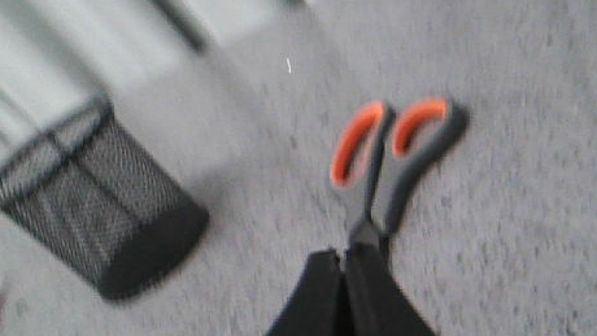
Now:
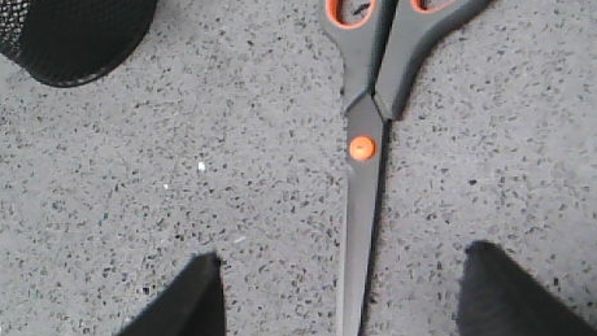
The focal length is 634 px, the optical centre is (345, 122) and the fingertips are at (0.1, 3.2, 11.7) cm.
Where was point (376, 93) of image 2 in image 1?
[372, 218]
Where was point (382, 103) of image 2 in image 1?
[377, 223]
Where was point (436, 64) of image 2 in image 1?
[421, 189]
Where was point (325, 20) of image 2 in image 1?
[331, 188]
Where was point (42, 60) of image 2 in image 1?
[114, 280]
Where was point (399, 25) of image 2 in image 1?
[385, 171]
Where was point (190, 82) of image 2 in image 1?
[229, 265]
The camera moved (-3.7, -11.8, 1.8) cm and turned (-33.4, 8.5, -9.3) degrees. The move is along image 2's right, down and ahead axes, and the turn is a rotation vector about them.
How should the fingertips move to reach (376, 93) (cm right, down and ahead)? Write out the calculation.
Match in image 1: (372, 218)
Lens distortion: small
Corrected for the turn = (372, 218) rotated by (33.4, -8.5, 9.3) degrees = (289, -175)
Disparity in y = -175 - 93 = -268 px
Pixels from centre = -175 - 122 = -297 px
Depth = (focal length * move down - pixels from centre * move ahead) / disparity = (634 * (-11.8) - (-297) * 1.8) / (-268) = (-7481.2 - (-534.6)) / (-268) = -6946.6 / (-268) = 25.9 cm
Right of the camera = (x - centre x) * depth / focal length = (376 - 345) * 25.9 / 634 = 1.3 cm
Down from the camera = (y - centre y) * depth / focal length = (93 - 122) * 25.9 / 634 = -1.2 cm
Offset = (right, down, depth) - fingertips = (1.3, -1.2, 25.9) - (0.1, 3.2, 11.7) = (1.2, -4.4, 14.2) cm
Between the fingers? no
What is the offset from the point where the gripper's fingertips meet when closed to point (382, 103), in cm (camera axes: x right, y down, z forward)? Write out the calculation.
Match in image 1: (377, 223)
Lens distortion: small
Corrected for the turn = (377, 223) rotated by (33.4, -8.5, 9.3) degrees = (293, -168)
Disparity in y = -168 - 103 = -271 px
Pixels from centre = -168 - 122 = -290 px
Depth = (focal length * move down - pixels from centre * move ahead) / disparity = (634 * (-11.8) - (-290) * 1.8) / (-271) = (-7481.2 - (-522)) / (-271) = -6959.2 / (-271) = 25.7 cm
Right of the camera = (x - centre x) * depth / focal length = (382 - 345) * 25.7 / 634 = 1.5 cm
Down from the camera = (y - centre y) * depth / focal length = (103 - 122) * 25.7 / 634 = -0.8 cm
Offset = (right, down, depth) - fingertips = (1.5, -0.8, 25.7) - (0.1, 3.2, 11.7) = (1.4, -4.0, 14.0) cm
Between the fingers? no
